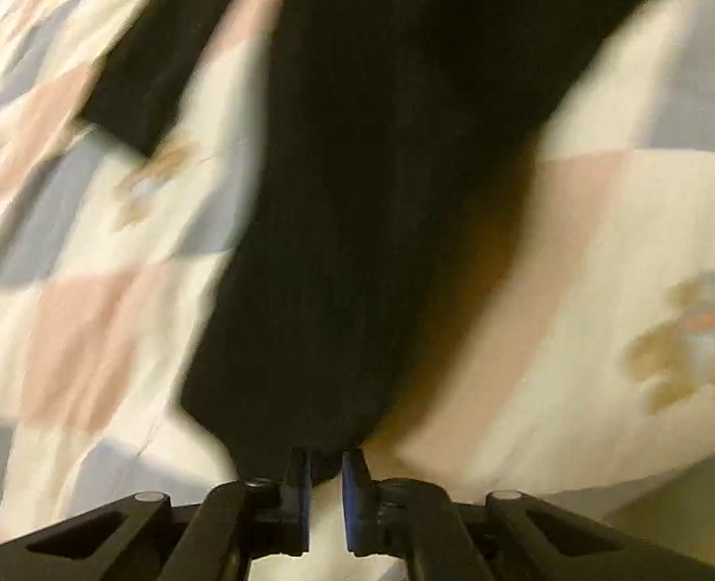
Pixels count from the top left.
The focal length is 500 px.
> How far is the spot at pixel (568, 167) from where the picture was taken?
About 16 centimeters.
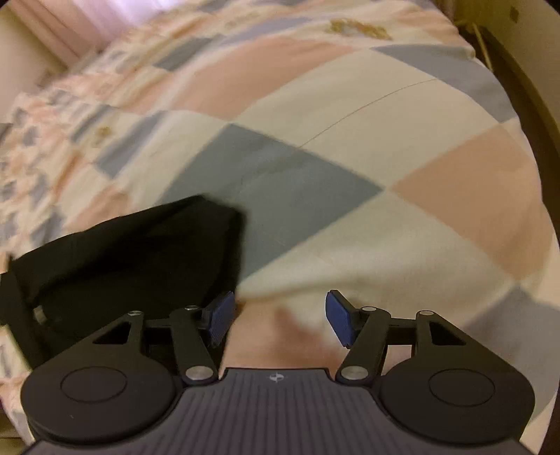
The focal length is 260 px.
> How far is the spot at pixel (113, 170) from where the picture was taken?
About 35 centimeters.
